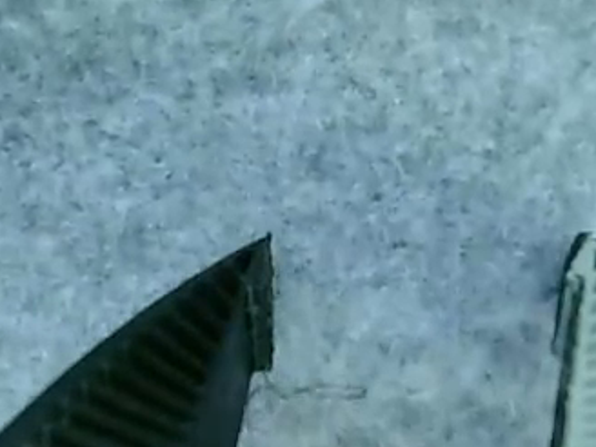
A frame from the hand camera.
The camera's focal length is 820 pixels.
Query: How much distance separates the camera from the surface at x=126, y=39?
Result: approximately 12 cm
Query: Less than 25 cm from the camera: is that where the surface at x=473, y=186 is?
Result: yes
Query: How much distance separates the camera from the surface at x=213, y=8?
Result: approximately 12 cm
